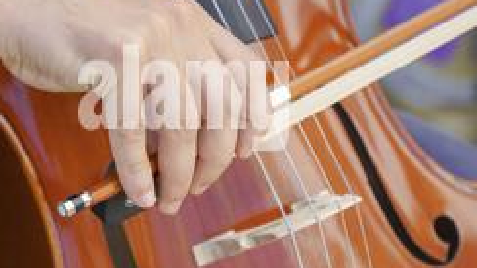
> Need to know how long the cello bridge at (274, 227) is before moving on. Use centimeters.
It measures roughly 8.9 centimetres.
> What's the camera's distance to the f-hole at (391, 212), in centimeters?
It's 86.7 centimetres away.
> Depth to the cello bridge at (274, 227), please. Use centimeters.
Around 81.3 centimetres.
